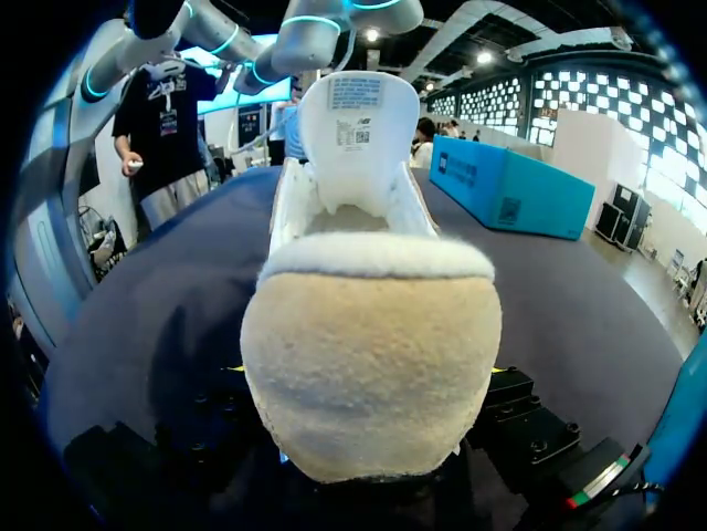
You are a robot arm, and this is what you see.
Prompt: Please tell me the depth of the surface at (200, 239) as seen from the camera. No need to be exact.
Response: 0.3 m.

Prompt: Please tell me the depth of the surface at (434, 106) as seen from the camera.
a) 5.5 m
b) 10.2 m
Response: a

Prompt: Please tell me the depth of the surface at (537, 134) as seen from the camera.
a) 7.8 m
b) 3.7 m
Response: b

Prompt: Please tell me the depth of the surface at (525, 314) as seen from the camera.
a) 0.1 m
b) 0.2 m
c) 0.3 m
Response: b

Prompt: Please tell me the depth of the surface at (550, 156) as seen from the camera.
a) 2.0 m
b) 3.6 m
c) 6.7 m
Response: b

